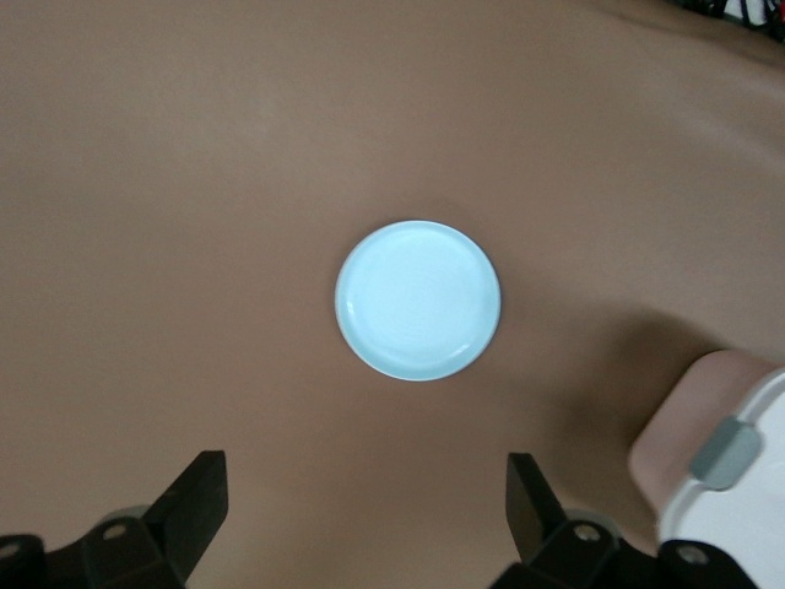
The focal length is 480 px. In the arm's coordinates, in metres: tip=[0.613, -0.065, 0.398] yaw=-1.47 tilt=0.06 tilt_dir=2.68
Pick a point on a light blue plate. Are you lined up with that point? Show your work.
Light blue plate: pixel (418, 295)
Where the gripper would land: (398, 306)
Gap right in the picture: about 0.023 m
Gap up in the picture: about 0.013 m
Picture right, in the arm's axes = (cos(yaw), sin(yaw)) = (cos(-1.47), sin(-1.47)) = (0.101, -0.995)
Picture up, in the arm's axes = (-sin(yaw), cos(yaw)) = (0.995, 0.101)
Move = gap right * picture right + gap up * picture up = 0.023 * (0.101, -0.995) + 0.013 * (0.995, 0.101) = (0.015, -0.022) m
New position = tip + move = (0.613, -0.065) + (0.015, -0.022) = (0.628, -0.087) m
Length of the move = sqrt(0.015^2 + (-0.022)^2) = 0.027 m
Lined up (within 0.02 m)? 0.027 >= 0.02, so no
